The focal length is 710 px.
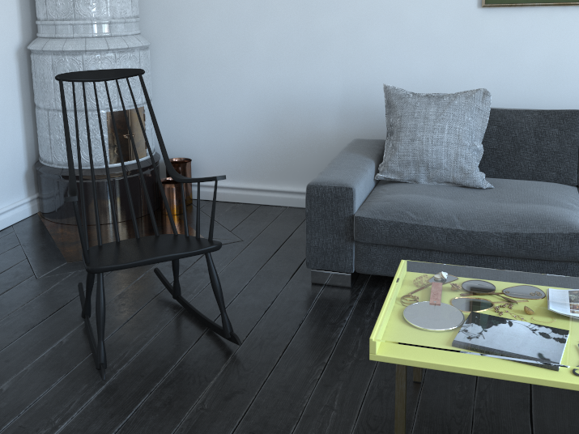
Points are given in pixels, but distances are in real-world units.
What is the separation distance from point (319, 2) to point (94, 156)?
1590mm

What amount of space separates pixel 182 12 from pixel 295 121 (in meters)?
0.99

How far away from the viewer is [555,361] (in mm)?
10875

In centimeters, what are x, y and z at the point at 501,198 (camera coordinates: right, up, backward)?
(96, 9, -328)

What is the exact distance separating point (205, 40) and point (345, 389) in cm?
258

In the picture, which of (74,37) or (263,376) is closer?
(263,376)

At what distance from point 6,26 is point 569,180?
3.17 meters

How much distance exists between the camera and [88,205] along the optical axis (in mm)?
4133

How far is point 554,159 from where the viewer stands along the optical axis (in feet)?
11.6

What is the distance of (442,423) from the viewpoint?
231 centimetres

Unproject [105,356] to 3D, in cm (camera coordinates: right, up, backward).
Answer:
(-65, -49, -255)

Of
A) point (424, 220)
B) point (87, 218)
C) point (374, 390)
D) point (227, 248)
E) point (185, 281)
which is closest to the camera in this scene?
point (374, 390)

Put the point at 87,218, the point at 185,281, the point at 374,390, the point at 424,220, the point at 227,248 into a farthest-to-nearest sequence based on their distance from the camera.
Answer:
the point at 87,218, the point at 227,248, the point at 185,281, the point at 424,220, the point at 374,390

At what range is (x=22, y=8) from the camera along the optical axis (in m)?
4.08

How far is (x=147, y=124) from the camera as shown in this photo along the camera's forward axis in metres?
4.28

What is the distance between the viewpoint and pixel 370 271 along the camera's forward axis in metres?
3.23

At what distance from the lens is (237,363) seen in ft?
8.75

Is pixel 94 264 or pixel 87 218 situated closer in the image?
pixel 94 264

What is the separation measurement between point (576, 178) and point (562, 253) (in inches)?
30.4

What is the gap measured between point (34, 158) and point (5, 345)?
1.85 meters

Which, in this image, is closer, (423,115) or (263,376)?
(263,376)

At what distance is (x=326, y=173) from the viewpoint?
332 centimetres

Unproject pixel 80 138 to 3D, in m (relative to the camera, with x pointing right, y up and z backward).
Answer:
(-1.20, 0.45, -4.03)
